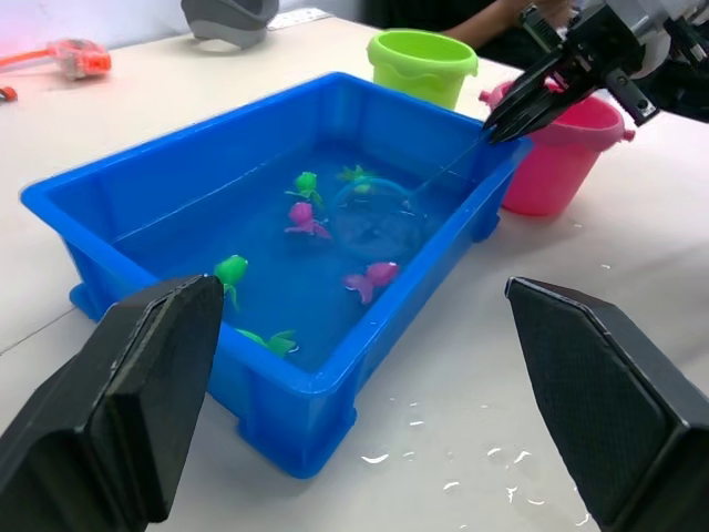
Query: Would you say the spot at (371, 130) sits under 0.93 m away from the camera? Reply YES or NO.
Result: YES
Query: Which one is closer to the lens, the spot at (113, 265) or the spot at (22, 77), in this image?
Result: The spot at (113, 265), it seems.
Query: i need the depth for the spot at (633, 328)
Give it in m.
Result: 0.070 m or so.
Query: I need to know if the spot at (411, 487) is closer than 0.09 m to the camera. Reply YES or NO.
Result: NO
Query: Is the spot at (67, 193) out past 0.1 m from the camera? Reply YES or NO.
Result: YES
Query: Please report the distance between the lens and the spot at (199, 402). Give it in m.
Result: Estimated at 0.085 m.
